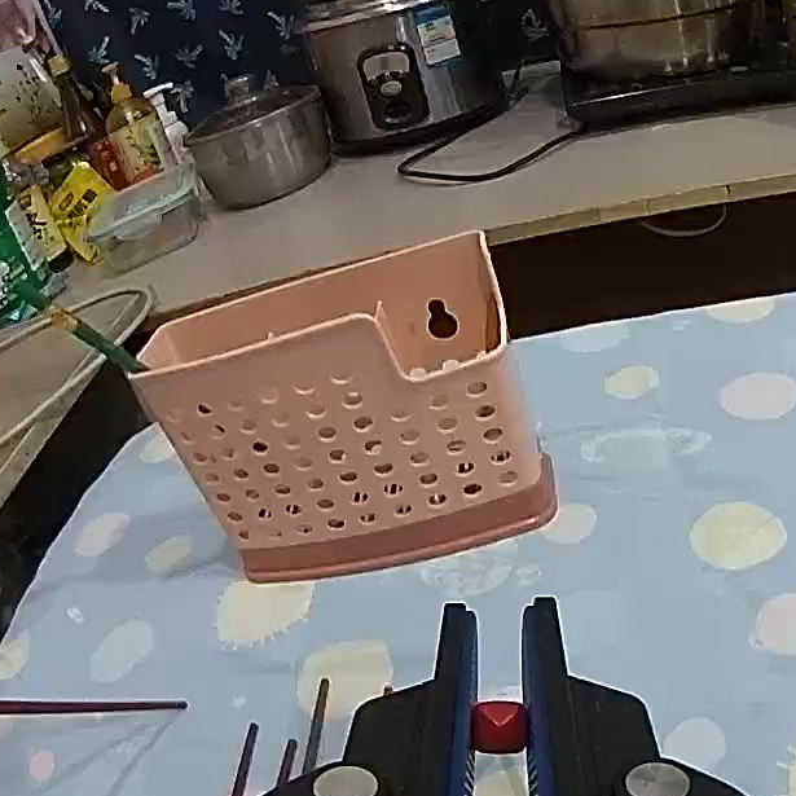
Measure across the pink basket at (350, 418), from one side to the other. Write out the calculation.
Physical size ≈ 15.9 cm
Opposite edges: (300, 280), (383, 566)
Size in the image = √((383 - 300)² + (566 - 280)²) = 298 px
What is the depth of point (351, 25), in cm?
86.1
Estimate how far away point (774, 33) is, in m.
0.84
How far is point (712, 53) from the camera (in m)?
0.80
